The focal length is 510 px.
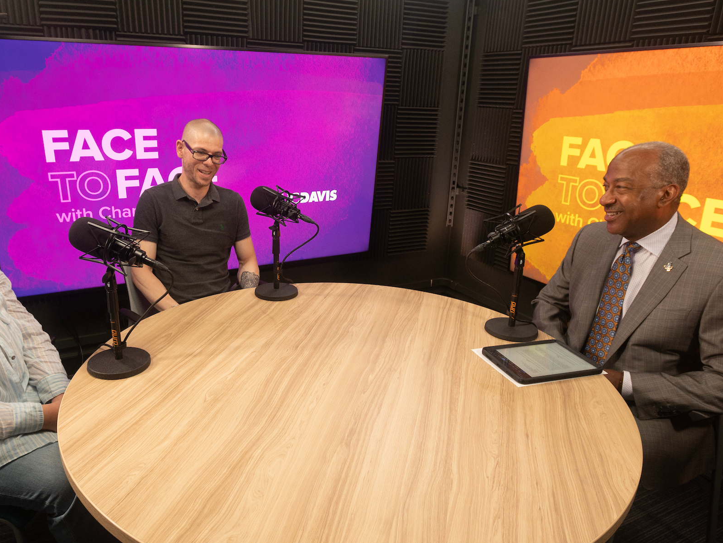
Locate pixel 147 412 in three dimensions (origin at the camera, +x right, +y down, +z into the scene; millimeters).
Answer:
(-570, 373, 1290)

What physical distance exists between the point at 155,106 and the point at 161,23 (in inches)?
21.5

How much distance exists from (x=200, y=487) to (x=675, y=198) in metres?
1.87

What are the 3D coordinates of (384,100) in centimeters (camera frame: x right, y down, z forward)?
(16, -133, 412)

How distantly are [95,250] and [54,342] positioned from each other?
2.26 m

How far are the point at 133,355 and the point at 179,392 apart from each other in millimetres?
286

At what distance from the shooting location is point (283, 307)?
2117 millimetres

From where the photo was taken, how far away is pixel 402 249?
4.62 metres

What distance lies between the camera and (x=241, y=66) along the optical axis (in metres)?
3.32

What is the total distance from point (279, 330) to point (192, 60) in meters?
2.12

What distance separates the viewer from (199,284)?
2816mm

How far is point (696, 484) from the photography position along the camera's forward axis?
2615 mm

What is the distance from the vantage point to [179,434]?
121 centimetres

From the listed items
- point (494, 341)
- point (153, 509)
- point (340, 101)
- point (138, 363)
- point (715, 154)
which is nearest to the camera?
point (153, 509)

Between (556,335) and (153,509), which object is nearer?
(153,509)

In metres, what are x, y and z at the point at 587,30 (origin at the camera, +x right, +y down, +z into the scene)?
(1.45, -1.55, 3.56)

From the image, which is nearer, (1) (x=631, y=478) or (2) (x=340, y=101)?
(1) (x=631, y=478)

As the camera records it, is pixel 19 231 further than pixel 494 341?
Yes

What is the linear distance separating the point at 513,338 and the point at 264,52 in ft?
8.31

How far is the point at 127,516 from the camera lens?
3.09ft

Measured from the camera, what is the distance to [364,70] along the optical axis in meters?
3.83

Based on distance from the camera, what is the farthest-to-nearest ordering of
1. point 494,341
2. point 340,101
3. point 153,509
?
point 340,101 → point 494,341 → point 153,509

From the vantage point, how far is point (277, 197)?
7.03ft
